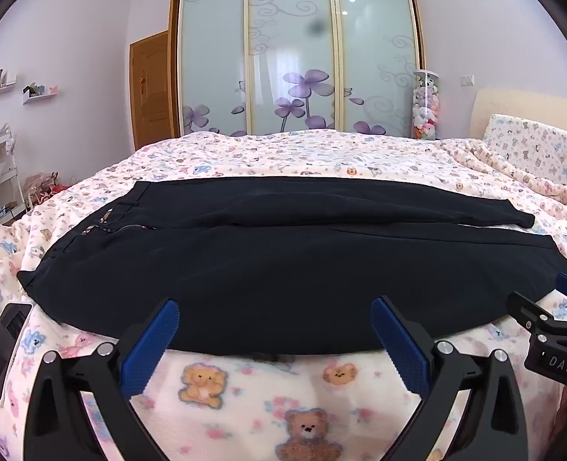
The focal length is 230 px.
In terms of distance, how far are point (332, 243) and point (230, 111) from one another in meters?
2.194

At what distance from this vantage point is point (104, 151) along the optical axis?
6.947 ft

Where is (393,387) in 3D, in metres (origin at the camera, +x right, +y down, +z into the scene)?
(0.071, 0.099, 0.111)

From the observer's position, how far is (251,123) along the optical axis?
6.753 feet

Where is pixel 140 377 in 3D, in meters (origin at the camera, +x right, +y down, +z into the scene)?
(-0.050, 0.052, 0.058)

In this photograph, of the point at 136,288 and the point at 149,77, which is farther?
the point at 149,77

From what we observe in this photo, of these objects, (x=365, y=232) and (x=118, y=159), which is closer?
(x=365, y=232)

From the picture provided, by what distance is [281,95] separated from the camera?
6.273 feet

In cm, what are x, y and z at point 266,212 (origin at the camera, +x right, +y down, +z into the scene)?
(-2.2, -2.3, 29.6)

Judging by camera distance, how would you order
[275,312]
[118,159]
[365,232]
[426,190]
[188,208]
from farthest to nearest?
[118,159] > [426,190] > [188,208] > [365,232] > [275,312]

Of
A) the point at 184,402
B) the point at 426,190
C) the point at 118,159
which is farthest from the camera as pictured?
the point at 118,159

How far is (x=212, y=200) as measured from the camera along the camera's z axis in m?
0.359

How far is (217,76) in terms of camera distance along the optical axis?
183.4cm

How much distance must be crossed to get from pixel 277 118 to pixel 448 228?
205.4cm

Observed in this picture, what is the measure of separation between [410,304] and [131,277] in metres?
0.264

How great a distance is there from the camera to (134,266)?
0.680 ft

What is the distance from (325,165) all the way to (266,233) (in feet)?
1.289

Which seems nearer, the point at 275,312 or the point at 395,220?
the point at 275,312

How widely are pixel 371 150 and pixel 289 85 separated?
140.4 centimetres

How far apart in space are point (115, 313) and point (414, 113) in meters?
2.345

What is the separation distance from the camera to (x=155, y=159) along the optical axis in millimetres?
683

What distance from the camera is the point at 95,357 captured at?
5.0cm

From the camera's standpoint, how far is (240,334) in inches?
5.89
